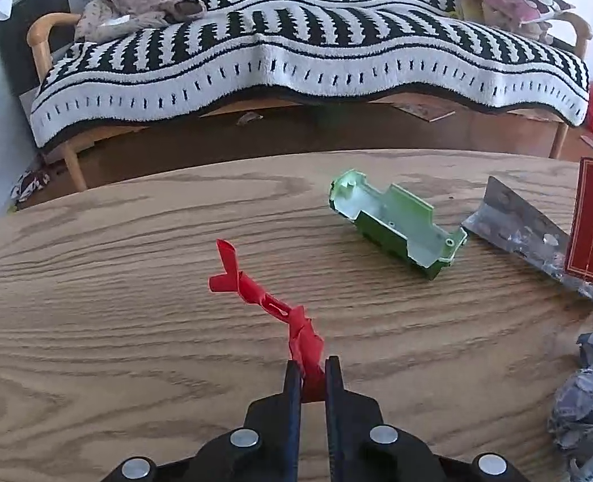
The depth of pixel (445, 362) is 14.8 centimetres.
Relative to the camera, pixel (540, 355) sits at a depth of 14.4 centimetres.
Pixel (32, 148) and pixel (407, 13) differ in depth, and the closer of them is pixel (407, 13).
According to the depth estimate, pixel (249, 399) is 14.0 centimetres from the camera.
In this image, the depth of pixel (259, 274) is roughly 19.2 centimetres.
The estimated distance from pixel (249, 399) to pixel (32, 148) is 161.4 centimetres.
